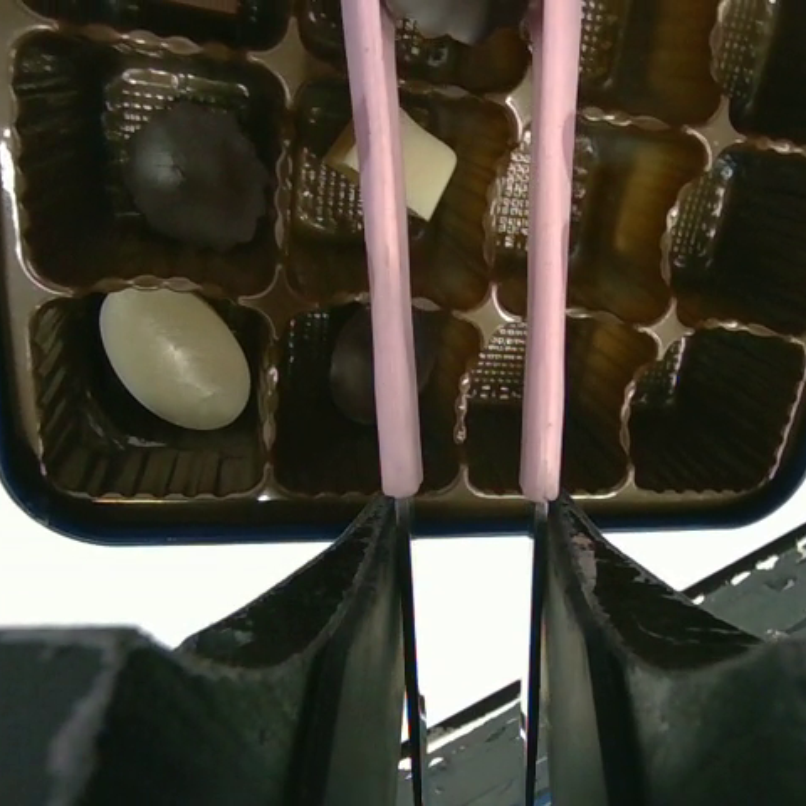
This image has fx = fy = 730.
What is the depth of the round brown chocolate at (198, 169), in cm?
15.1
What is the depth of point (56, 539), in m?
0.198
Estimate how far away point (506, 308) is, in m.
0.153
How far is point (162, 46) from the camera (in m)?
0.124
